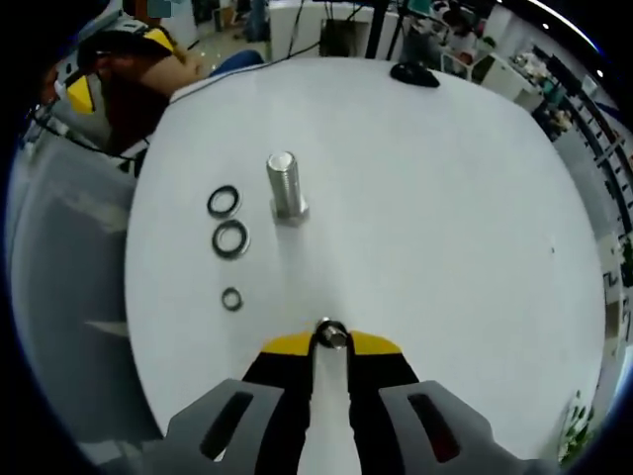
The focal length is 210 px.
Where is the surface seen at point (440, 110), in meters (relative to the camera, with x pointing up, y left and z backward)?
(0.221, -0.197, -0.260)

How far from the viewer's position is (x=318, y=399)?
12.9 centimetres

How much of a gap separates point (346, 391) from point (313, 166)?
20.3 cm

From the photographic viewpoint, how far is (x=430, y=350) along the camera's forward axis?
144 mm

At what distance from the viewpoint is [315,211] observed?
18.1 cm

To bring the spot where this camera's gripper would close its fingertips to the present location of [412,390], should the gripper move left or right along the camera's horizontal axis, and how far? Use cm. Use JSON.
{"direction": "right", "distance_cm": 2.6}

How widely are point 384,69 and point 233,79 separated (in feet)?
0.942

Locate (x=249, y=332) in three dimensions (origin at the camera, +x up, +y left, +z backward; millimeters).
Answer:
(-69, 57, -144)

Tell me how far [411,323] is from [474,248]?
0.348 feet

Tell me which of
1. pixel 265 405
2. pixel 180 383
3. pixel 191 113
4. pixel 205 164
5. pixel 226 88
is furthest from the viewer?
pixel 226 88

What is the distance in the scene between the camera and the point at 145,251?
0.159 metres

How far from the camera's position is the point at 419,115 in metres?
0.246

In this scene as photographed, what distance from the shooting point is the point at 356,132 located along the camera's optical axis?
22.0cm

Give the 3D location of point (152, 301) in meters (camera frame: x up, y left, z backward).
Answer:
(-0.056, 0.161, -0.144)

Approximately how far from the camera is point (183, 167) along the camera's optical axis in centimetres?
19.4

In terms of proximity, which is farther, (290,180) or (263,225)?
(263,225)

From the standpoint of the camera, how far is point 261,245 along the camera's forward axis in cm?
16.8

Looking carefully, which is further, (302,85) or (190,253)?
(302,85)

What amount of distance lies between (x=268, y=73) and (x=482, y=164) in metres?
0.375

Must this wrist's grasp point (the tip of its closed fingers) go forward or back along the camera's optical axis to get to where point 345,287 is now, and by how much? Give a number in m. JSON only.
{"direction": "forward", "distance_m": 0.034}

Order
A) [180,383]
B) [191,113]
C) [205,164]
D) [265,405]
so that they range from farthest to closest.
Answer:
[191,113] > [205,164] > [180,383] > [265,405]

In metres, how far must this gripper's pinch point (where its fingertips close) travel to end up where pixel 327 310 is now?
0.030

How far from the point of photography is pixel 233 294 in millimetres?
153

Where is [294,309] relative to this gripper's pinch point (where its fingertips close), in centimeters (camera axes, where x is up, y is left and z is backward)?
(1.1, 2.6, -2.7)

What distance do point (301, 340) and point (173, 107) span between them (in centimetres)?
41.1

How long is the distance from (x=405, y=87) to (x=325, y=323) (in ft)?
1.261

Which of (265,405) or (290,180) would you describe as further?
(290,180)
